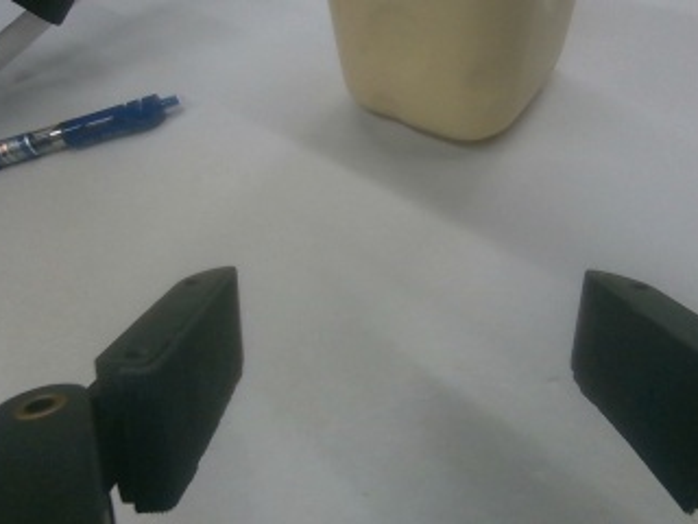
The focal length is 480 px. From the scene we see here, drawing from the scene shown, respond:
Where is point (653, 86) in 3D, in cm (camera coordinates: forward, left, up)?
(21.4, -14.2, 8.2)

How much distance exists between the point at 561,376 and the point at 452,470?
0.148ft

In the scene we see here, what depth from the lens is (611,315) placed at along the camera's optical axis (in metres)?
0.084

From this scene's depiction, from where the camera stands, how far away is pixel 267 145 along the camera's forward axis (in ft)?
0.735

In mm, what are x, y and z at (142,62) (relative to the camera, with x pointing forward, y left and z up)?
(278, 120, 116)

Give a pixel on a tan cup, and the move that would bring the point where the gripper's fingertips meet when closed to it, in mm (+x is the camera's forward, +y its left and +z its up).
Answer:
[448,62], offset (59, -24, 79)

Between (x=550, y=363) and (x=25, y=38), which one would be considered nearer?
(x=550, y=363)

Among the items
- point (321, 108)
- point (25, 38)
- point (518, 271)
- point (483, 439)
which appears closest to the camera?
point (483, 439)

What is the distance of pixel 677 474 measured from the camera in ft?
0.233

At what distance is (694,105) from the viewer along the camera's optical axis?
0.204m

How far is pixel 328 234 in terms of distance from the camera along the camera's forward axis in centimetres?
18.9

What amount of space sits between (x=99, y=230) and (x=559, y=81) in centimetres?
22.2

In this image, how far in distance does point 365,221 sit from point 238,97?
11.1 centimetres

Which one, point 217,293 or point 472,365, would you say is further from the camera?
point 472,365

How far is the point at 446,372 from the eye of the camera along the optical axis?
0.495 ft

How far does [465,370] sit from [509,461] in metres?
0.029

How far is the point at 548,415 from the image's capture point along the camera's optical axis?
0.457 feet

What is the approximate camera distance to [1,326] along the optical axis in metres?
0.184
